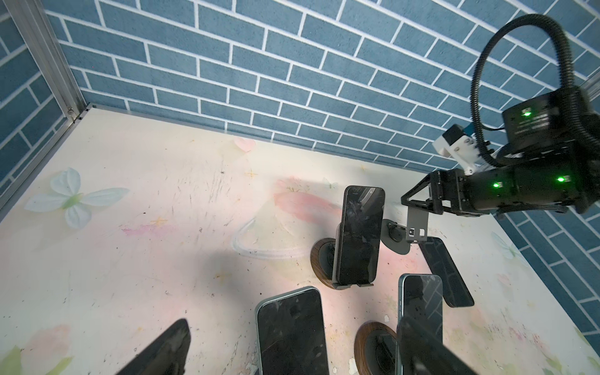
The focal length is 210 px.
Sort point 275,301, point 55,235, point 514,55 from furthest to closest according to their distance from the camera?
point 514,55
point 55,235
point 275,301

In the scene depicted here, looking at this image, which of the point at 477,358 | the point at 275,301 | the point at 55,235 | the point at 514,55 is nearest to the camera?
the point at 275,301

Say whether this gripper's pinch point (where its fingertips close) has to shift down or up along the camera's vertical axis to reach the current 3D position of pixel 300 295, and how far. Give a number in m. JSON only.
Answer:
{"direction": "down", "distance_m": 0.034}

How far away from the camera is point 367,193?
1.075 ft

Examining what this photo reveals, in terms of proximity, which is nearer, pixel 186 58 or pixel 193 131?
pixel 186 58

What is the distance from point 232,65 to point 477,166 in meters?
0.486

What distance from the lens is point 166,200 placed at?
375 millimetres

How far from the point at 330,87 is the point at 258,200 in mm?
306

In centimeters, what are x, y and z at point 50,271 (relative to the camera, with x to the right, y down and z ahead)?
(-31.3, 7.8, 27.2)

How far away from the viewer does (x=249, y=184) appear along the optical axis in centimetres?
45.1

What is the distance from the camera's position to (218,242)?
1.173 feet

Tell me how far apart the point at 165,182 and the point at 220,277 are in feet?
0.669

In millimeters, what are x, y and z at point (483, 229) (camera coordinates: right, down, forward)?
(577, 67, 630)

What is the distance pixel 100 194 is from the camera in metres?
0.347

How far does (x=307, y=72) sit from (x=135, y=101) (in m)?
0.396

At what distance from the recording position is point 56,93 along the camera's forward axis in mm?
425

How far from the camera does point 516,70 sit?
51.3 centimetres

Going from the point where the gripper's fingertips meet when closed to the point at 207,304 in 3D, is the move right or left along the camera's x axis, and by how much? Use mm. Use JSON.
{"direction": "left", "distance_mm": 119}

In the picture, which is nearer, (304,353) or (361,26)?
(304,353)

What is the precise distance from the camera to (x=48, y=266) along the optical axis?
10.78 inches

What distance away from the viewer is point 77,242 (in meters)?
0.299

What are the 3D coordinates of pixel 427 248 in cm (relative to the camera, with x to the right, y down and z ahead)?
(31.8, 9.6, 49.1)

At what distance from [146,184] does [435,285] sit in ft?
1.593

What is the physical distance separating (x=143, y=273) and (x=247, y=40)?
0.429 m

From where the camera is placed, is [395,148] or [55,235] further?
[395,148]

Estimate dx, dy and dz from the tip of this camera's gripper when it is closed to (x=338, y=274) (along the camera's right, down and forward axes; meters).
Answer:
(0.074, 0.051, 0.237)

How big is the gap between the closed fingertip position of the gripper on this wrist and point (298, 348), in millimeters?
138
